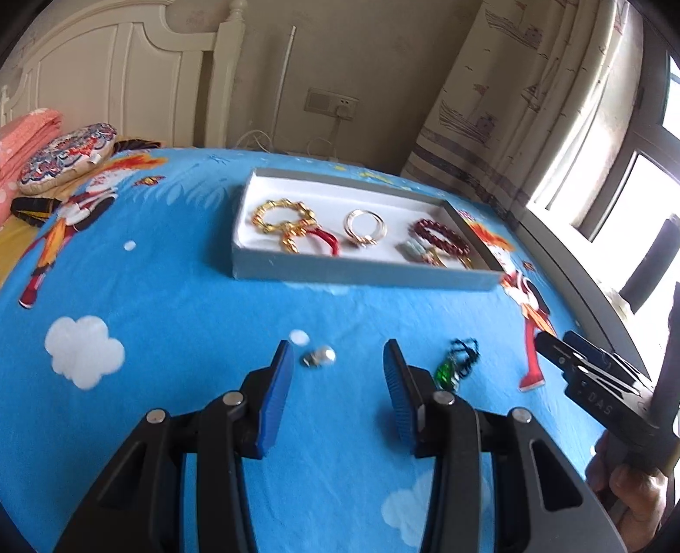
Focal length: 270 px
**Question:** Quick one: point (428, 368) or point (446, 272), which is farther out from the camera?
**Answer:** Point (446, 272) is the more distant one.

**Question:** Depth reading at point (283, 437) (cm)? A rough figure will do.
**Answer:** The camera is 13 cm from point (283, 437).

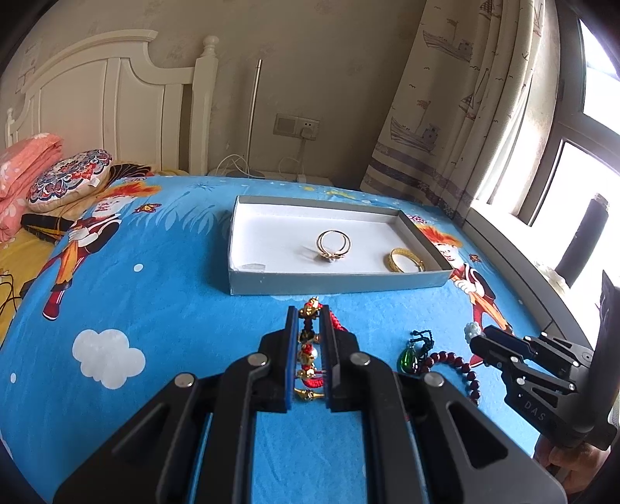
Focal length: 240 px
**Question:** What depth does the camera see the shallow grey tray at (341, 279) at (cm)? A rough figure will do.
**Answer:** It's about 24 cm away.

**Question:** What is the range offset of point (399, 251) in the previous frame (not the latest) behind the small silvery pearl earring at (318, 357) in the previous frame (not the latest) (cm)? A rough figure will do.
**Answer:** Estimated 12 cm.

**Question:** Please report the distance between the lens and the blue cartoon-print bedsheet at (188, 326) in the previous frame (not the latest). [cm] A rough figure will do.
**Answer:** The camera is 17 cm from the blue cartoon-print bedsheet at (188, 326) in the previous frame (not the latest).

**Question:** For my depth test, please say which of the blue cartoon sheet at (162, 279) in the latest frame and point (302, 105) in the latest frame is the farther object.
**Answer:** That would be point (302, 105) in the latest frame.

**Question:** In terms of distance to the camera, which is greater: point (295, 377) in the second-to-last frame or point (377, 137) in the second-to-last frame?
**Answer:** I think point (377, 137) in the second-to-last frame.

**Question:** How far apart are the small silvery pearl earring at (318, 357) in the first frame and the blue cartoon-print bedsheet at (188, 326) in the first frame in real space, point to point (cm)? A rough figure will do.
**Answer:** Approximately 10 cm.

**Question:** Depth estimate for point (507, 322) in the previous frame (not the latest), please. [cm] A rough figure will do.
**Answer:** Looks like 26 cm.

